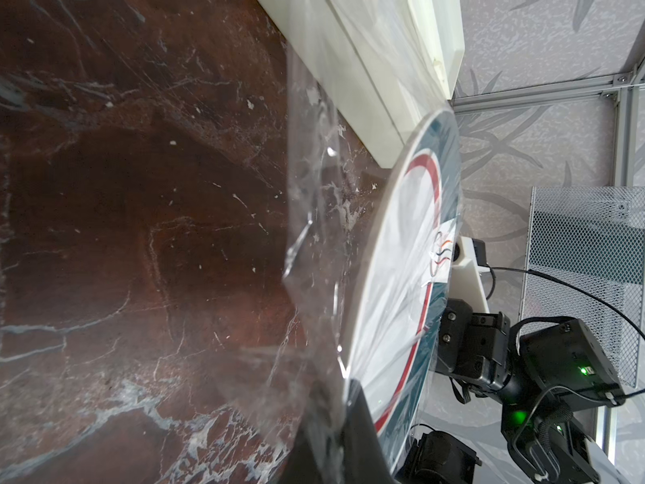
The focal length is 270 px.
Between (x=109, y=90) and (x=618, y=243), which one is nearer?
(x=109, y=90)

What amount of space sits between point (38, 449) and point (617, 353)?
816 mm

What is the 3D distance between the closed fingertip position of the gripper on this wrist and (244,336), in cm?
13.9

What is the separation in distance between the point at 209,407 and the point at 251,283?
0.09m

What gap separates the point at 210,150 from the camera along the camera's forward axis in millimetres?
178

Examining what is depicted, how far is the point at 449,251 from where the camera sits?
19.2 cm

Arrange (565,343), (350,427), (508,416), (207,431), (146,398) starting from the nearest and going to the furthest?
(350,427) < (146,398) < (207,431) < (565,343) < (508,416)

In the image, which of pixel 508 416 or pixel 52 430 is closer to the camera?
pixel 52 430

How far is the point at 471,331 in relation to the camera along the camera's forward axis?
25.5 centimetres

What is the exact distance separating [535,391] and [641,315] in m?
0.44

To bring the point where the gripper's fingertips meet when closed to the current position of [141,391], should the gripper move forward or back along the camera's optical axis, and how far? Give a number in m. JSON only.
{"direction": "forward", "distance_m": 0.064}

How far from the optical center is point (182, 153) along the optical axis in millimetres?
164

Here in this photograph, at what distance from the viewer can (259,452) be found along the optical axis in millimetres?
243

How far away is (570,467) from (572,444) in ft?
0.10

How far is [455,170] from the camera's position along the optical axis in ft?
0.54

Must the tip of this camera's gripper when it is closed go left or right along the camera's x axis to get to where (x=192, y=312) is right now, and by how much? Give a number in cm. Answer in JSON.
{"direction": "left", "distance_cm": 8.8}

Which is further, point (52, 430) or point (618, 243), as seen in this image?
point (618, 243)

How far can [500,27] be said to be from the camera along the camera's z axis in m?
0.56

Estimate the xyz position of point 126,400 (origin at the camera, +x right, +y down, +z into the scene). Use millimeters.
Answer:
(-106, 81, 154)

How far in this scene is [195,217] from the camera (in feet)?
0.57

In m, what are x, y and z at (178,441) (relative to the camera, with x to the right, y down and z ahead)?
(-0.092, 0.121, 0.181)

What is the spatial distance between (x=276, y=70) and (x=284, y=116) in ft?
0.10

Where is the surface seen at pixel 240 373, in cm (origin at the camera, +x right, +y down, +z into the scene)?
(-6.3, 9.6, 21.7)

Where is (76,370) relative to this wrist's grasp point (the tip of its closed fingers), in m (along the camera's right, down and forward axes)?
(-0.122, 0.007, 0.040)

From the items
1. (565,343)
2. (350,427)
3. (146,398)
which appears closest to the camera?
(350,427)

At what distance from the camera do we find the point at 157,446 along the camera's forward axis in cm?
17.0

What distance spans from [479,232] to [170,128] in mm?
762
